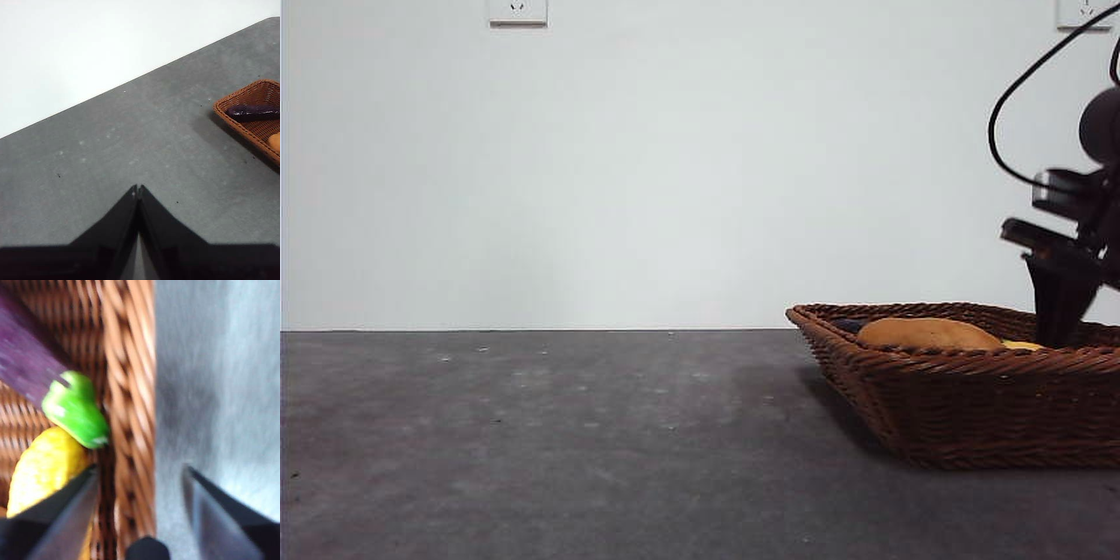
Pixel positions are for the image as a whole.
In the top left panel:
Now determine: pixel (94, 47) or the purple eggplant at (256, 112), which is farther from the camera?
pixel (94, 47)
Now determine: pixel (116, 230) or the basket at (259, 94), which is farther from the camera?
basket at (259, 94)
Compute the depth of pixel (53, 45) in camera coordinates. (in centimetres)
77.2
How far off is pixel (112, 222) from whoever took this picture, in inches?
3.6
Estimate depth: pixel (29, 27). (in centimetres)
71.3
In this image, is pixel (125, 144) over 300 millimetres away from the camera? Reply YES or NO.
YES
